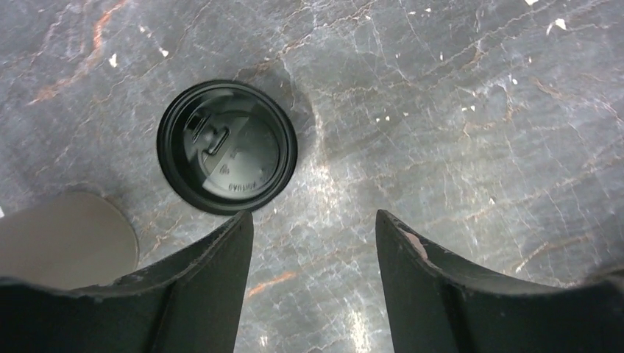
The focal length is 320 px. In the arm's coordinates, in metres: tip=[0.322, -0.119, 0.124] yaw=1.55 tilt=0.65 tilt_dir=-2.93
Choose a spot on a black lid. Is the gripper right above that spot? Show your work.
Black lid: pixel (226, 143)
Spot straight below the gripper: (337, 165)
Error right in the image: about -0.075 m
Error up in the image: about 0.022 m
Image right, in the arm's axes = (cos(yaw), sin(yaw)) = (cos(1.55), sin(1.55)) = (0.021, 1.000)
Image up, in the arm's axes = (-sin(yaw), cos(yaw)) = (-1.000, 0.021)
Move = error right * image right + error up * image up = -0.075 * (0.021, 1.000) + 0.022 * (-1.000, 0.021) = (-0.024, -0.075) m
Goal = tip + move = (0.322, -0.119) + (-0.024, -0.075) = (0.298, -0.194) m
Distance to move = sqrt((-0.024)^2 + (-0.075)^2) = 0.079 m
Lined up (within 0.02 m)? 0.079 >= 0.02, so no
